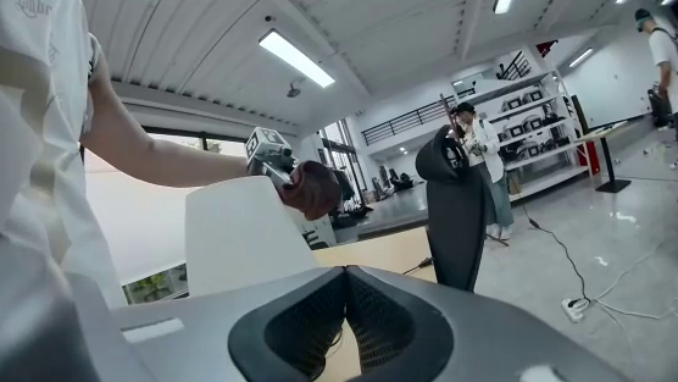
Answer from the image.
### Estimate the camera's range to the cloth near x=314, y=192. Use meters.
0.299 meters

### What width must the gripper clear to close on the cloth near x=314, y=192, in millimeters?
95 millimeters

